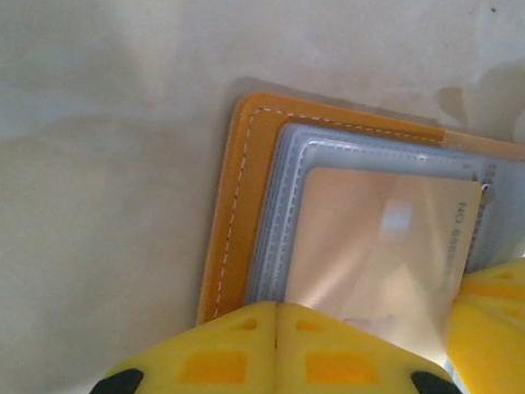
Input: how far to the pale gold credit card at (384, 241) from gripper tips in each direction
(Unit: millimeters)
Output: right: 25 mm, then up: 12 mm, then forward: 14 mm
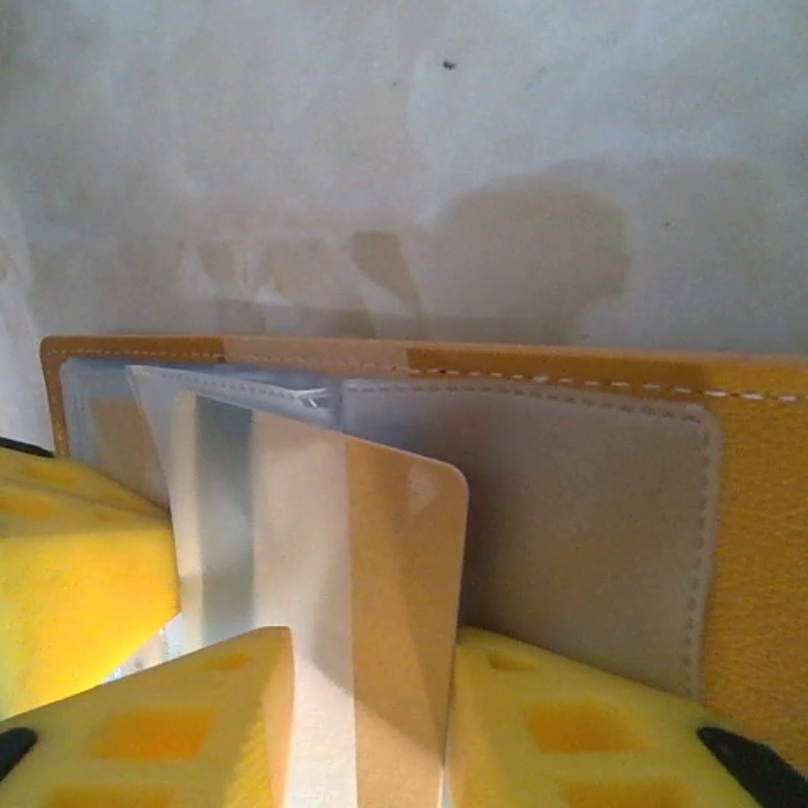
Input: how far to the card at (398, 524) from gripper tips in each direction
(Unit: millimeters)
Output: right: 4 mm, then up: 24 mm, then back: 1 mm
